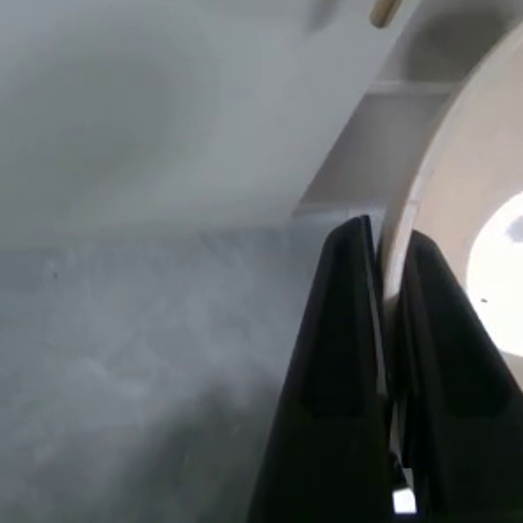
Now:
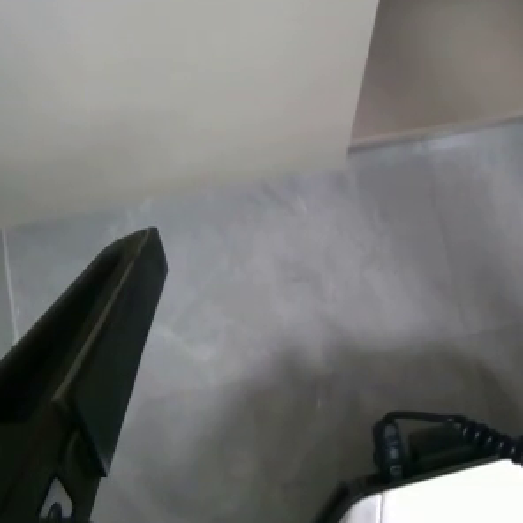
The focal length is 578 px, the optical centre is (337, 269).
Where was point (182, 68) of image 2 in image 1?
[187, 137]
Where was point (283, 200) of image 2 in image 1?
[221, 252]
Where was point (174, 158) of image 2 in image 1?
[142, 207]
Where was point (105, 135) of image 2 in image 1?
[93, 182]
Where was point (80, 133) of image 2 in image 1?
[73, 178]
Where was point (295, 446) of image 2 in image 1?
[216, 484]
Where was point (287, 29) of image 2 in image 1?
[281, 119]
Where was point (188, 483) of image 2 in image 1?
[106, 520]
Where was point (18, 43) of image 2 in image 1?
[64, 104]
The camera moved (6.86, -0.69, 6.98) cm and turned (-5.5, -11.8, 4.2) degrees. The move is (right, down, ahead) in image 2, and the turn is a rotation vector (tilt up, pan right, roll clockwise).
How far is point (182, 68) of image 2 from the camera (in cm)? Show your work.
In image 1: (187, 137)
Lens distortion: small
With the camera's turn undone = (187, 137) rotated by (5.5, 11.8, -4.2) degrees = (296, 90)
Disparity in x = 296 − 182 = 114 px
Pixels from centre = 296 − 337 = -41 px
Depth = (focal length × move right − pixels from centre × move ahead) ÷ disparity = (578 × 6.86 − (-41) × 6.98) ÷ 114 = (3965.08 − (-286.18)) ÷ 114 = 4251.26 ÷ 114 = 37.3 cm
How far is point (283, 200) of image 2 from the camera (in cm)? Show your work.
In image 1: (221, 252)
Lens distortion: small
With the camera's turn undone = (221, 252) rotated by (5.5, 11.8, -4.2) degrees = (338, 201)
Disparity in x = 338 − 283 = 55 px
Pixels from centre = 338 − 337 = 1 px
Depth = (focal length × move right − pixels from centre × move ahead) ÷ disparity = (578 × 6.86 − 1 × 6.98) ÷ 55 = (3965.08 − 6.98) ÷ 55 = 3958.1 ÷ 55 = 72.0 cm
